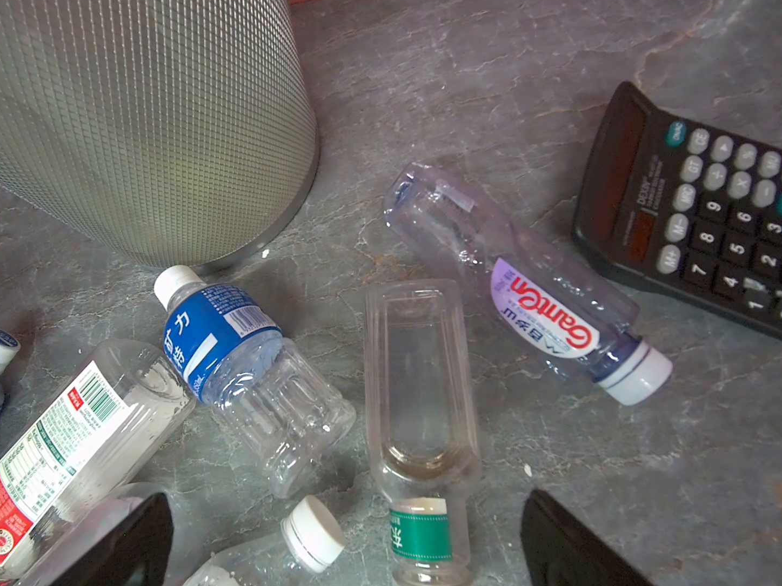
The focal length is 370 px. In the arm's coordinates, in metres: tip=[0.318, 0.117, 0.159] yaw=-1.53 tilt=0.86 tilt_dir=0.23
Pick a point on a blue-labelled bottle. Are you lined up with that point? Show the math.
Blue-labelled bottle: pixel (245, 371)
Spot straight below the gripper: (383, 485)
Offset right in the picture ≈ -0.071 m
Offset up in the picture ≈ 0.056 m
Picture right, in the arm's axes = (cos(yaw), sin(yaw)) = (cos(-1.53), sin(-1.53)) = (0.041, -0.999)
Picture up, in the arm's axes = (-sin(yaw), cos(yaw)) = (0.999, 0.041)
Move = offset right × picture right + offset up × picture up = -0.071 × (0.041, -0.999) + 0.056 × (0.999, 0.041) = (0.053, 0.073) m
Target = tip + move = (0.318, 0.117) + (0.053, 0.073) = (0.371, 0.190) m
Distance to move = √(0.053² + 0.073²) = 0.090 m
Lined up (within 0.02 m)? 0.090 ≥ 0.02, so no
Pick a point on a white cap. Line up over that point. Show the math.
White cap: pixel (313, 535)
Spot straight below the gripper: (383, 485)
Offset right in the picture ≈ -0.036 m
Offset up in the picture ≈ -0.022 m
Picture right, in the arm's axes = (cos(yaw), sin(yaw)) = (cos(-1.53), sin(-1.53)) = (0.041, -0.999)
Picture up, in the arm's axes = (-sin(yaw), cos(yaw)) = (0.999, 0.041)
Move = offset right × picture right + offset up × picture up = -0.036 × (0.041, -0.999) + (-0.022) × (0.999, 0.041) = (-0.023, 0.035) m
Target = tip + move = (0.318, 0.117) + (-0.023, 0.035) = (0.295, 0.152) m
Distance to move = √((-0.023)² + 0.035²) = 0.042 m
Lined up before the move (within 0.02 m)? 0.042 ≥ 0.02, so no
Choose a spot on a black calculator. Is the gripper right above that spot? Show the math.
Black calculator: pixel (706, 211)
Spot straight below the gripper: (383, 485)
Offset right in the picture ≈ 0.205 m
Offset up in the picture ≈ 0.144 m
Picture right, in the arm's axes = (cos(yaw), sin(yaw)) = (cos(-1.53), sin(-1.53)) = (0.041, -0.999)
Picture up, in the arm's axes = (-sin(yaw), cos(yaw)) = (0.999, 0.041)
Move = offset right × picture right + offset up × picture up = 0.205 × (0.041, -0.999) + 0.144 × (0.999, 0.041) = (0.152, -0.199) m
Target = tip + move = (0.318, 0.117) + (0.152, -0.199) = (0.470, -0.082) m
Distance to move = √(0.152² + (-0.199)²) = 0.250 m
Lined up (within 0.02 m)? 0.250 ≥ 0.02, so no
